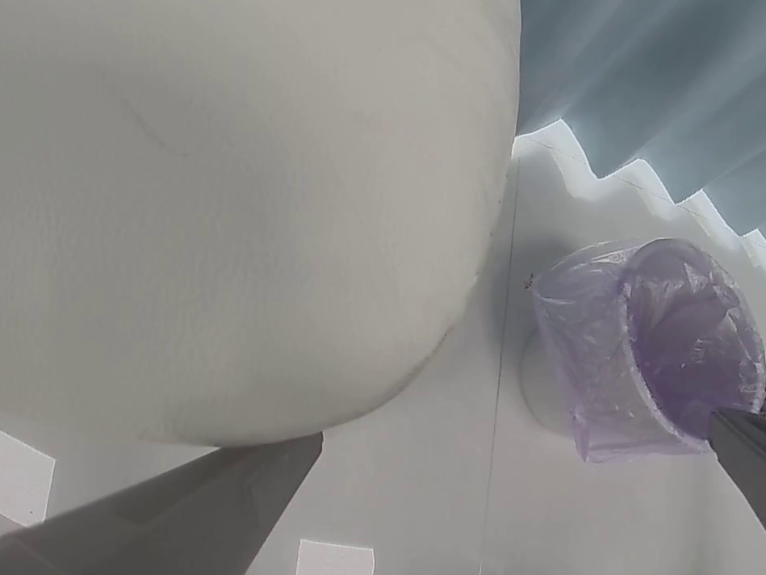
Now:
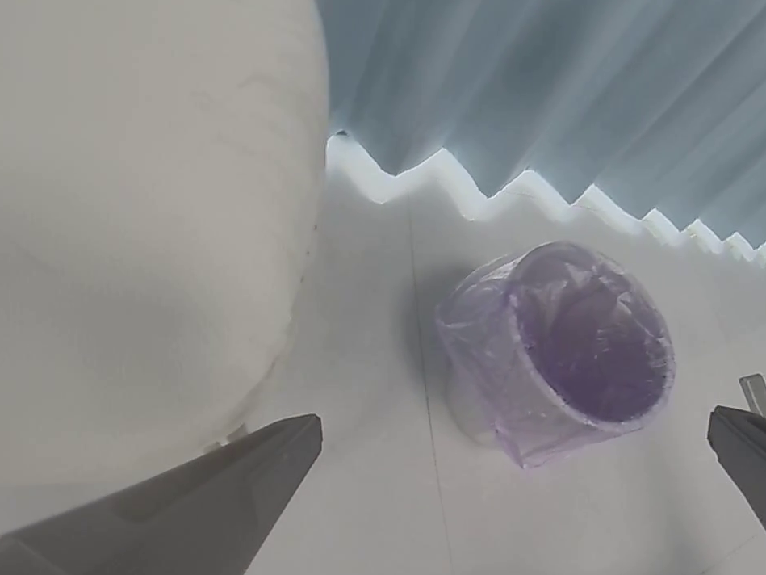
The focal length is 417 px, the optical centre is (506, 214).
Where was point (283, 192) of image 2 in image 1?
[488, 117]
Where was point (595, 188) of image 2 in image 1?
[703, 193]
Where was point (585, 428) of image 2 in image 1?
[668, 437]
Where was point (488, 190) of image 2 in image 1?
[599, 171]
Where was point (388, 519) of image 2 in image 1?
[434, 478]
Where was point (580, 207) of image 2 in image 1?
[683, 209]
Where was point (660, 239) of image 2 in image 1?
[755, 260]
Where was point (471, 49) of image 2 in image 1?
[620, 22]
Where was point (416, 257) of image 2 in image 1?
[518, 222]
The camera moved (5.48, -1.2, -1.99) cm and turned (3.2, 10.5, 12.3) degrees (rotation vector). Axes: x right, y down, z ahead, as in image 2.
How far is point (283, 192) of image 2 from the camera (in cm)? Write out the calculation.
In image 1: (488, 117)
Lens distortion: too large to triangulate
Depth: about 16.3 cm
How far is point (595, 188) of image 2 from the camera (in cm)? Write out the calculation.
In image 1: (703, 193)
Lens distortion: too large to triangulate
Depth: about 99.4 cm
